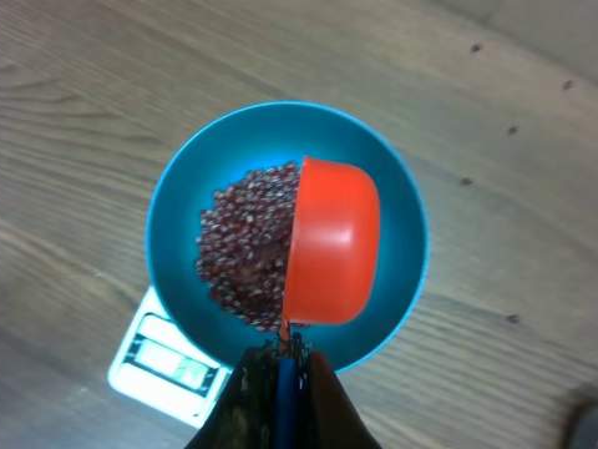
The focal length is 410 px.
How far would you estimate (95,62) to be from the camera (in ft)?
1.16

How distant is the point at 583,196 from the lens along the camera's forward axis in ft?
1.22

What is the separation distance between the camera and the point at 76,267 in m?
0.32

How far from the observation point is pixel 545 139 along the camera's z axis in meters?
0.38

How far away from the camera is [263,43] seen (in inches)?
14.63

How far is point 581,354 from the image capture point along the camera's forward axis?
0.34 m

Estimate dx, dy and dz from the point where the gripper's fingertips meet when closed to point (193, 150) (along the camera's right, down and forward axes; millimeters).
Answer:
(-64, -80, 152)

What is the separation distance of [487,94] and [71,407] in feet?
1.46

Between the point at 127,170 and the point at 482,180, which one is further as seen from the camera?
the point at 482,180

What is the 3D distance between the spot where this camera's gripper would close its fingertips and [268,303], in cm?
18.8

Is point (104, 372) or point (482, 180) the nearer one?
point (104, 372)

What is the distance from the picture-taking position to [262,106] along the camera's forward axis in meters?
0.25

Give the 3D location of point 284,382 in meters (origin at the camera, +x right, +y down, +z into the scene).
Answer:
(-0.003, 0.031, 0.080)

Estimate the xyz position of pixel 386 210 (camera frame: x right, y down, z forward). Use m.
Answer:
(0.061, -0.010, 0.283)

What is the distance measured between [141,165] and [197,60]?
109mm

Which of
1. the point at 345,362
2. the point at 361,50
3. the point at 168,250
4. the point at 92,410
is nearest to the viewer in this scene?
the point at 345,362

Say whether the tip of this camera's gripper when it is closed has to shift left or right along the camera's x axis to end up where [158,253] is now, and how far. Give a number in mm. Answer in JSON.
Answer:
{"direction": "left", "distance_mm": 82}

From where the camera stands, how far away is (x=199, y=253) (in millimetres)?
286

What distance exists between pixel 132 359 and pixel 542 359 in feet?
1.09

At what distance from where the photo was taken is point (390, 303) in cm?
25.7

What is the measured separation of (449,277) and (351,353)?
5.83 inches

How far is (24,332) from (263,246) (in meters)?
0.20

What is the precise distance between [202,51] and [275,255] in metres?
0.21

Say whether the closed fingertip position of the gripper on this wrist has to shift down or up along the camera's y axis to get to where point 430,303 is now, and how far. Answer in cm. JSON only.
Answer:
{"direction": "down", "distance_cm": 3.2}

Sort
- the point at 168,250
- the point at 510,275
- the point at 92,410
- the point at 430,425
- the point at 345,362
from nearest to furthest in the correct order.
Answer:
the point at 345,362, the point at 168,250, the point at 92,410, the point at 430,425, the point at 510,275

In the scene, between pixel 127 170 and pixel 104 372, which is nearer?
pixel 104 372

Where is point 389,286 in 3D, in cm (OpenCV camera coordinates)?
(6.0, 4.1, 27.0)
